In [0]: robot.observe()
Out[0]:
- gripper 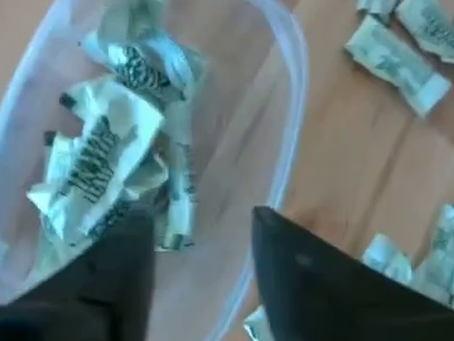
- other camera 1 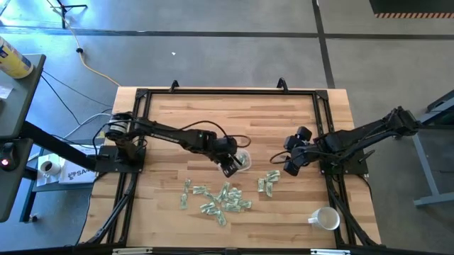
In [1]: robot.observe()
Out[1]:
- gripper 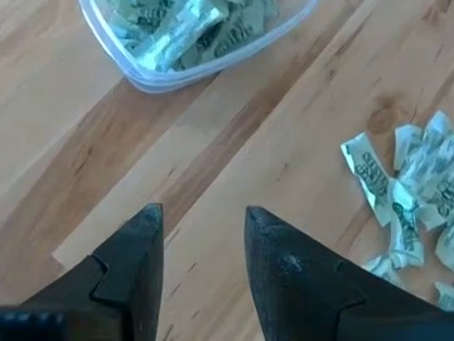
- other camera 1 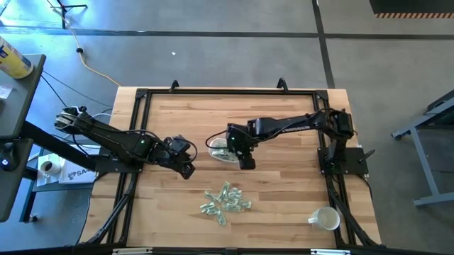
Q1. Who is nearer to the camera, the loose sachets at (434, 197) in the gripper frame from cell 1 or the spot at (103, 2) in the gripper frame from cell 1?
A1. I'd say the spot at (103, 2) in the gripper frame from cell 1.

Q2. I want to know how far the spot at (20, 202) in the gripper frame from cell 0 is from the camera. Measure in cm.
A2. It's 15.7 centimeters away.

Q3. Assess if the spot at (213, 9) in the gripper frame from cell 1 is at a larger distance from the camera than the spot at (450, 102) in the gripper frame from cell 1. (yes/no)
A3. no

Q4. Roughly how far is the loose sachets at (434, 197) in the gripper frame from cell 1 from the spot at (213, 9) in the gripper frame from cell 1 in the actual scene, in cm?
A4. I'd say 19.9 centimeters.

